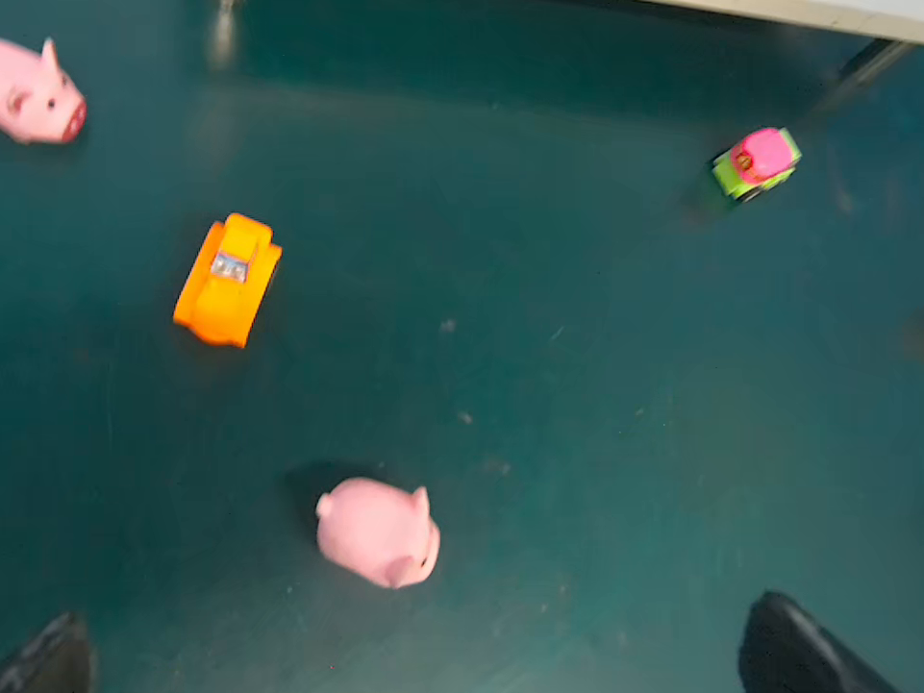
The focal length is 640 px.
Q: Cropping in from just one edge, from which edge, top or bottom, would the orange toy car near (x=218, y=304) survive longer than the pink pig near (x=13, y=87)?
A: Top.
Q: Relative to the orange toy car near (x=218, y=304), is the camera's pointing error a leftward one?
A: No.
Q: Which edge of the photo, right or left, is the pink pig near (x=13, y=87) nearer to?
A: Left.
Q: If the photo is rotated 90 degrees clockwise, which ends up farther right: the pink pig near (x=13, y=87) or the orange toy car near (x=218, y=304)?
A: The pink pig.
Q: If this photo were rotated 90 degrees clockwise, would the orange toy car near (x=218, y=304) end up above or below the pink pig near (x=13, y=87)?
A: Below.
